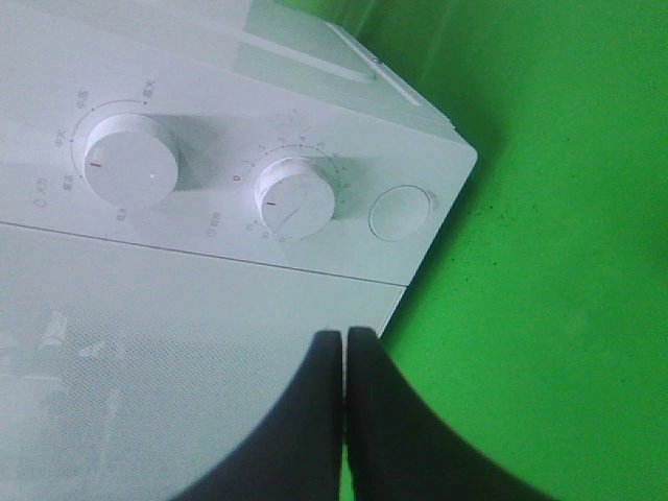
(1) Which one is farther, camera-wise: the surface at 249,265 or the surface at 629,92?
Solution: the surface at 249,265
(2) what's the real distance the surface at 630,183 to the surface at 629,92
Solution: approximately 4.1 cm
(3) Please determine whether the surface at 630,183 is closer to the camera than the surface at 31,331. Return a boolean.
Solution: true
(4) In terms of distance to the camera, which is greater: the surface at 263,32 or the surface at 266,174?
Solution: the surface at 263,32
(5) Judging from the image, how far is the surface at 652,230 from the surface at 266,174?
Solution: approximately 16.0 cm
